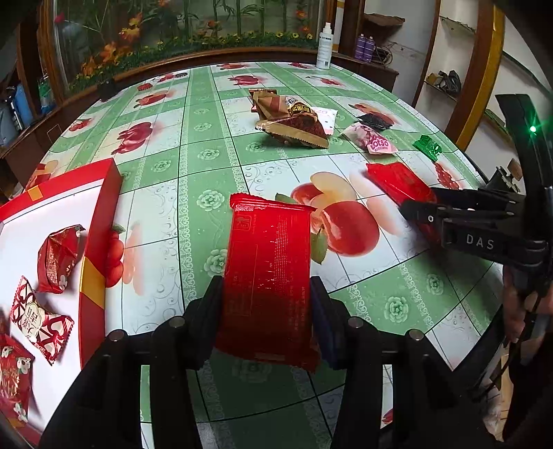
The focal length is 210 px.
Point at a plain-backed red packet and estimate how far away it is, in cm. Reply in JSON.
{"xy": [265, 317], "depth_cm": 10.0}
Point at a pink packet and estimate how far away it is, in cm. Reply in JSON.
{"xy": [365, 137], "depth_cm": 21.5}
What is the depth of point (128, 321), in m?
0.105
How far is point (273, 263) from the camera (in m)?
0.113
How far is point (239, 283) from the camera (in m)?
0.108
